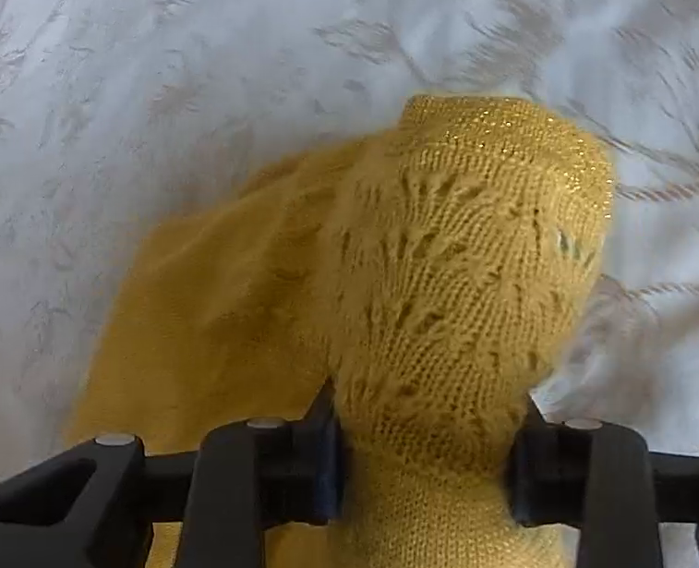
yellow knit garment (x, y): [459, 277]
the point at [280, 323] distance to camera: 8.0 inches.
